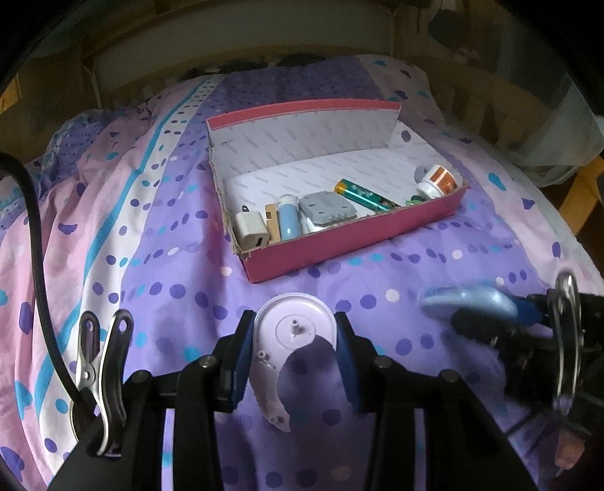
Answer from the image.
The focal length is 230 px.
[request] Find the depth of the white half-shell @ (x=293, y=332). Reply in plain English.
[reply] From the look of it, the white half-shell @ (x=293, y=332) is 10.5 cm from the camera.
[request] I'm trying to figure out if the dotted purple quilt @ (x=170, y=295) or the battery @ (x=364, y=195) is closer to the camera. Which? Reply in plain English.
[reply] Looking at the dotted purple quilt @ (x=170, y=295) and the battery @ (x=364, y=195), what sits nearer the lens is the dotted purple quilt.
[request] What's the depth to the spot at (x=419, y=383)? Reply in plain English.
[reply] The spot at (x=419, y=383) has a depth from the camera of 6.6 cm.
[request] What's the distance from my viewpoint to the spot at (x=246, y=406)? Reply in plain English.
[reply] The distance from the camera to the spot at (x=246, y=406) is 13.2 cm.
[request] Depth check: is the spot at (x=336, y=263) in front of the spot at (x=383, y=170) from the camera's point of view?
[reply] Yes.
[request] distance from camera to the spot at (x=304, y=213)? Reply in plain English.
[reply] Measured from the camera, the spot at (x=304, y=213) is 22.1 cm away.
